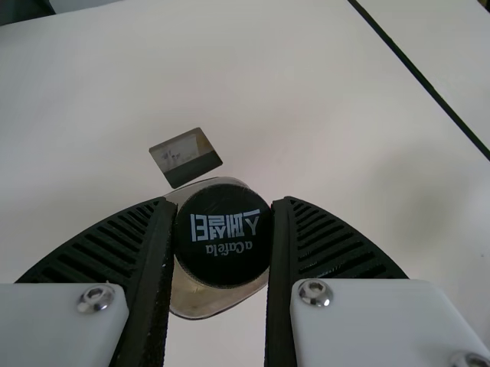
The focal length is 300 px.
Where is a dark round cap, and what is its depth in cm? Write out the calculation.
Location: (223, 223)
Edge pixels: (222, 184), (222, 287)
Size in the image = 287 − 184 = 103 px
Physical size ≈ 3.8 cm
Distance = focal length × physical size ÷ size in the image = 300 × 3.8 ÷ 103 = 11.1 cm
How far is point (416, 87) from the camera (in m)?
0.46
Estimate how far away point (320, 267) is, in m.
0.08
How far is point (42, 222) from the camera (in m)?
0.26
